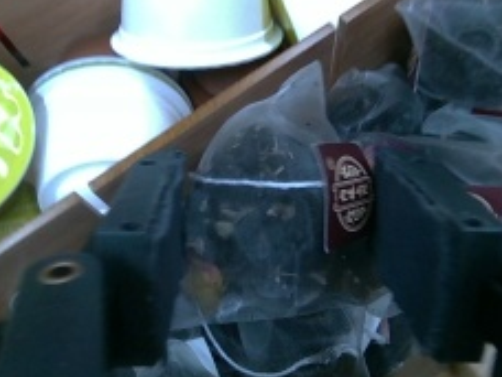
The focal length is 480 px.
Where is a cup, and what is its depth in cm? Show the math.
Location: (108, 102)
Opposite edges: (30, 165), (145, 69)
Apparent span = sqrt((145 - 30)**2 + (165 - 69)**2) = 150 px
Physical span ~ 4.0 cm
Distance from the camera = focal length * physical span / apparent span = 480 * 4.0 / 150 = 12.8 cm
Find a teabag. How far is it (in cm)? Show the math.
Location: (375, 104)
Opposite edges: (372, 70), (378, 132)
Apparent span = sqrt((378 - 372)**2 + (132 - 70)**2) = 62 px
Physical span ~ 1.7 cm
Distance from the camera = focal length * physical span / apparent span = 480 * 1.7 / 62 = 13.2 cm
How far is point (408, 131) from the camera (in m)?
0.13
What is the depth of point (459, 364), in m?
0.07
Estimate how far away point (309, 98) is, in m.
0.11
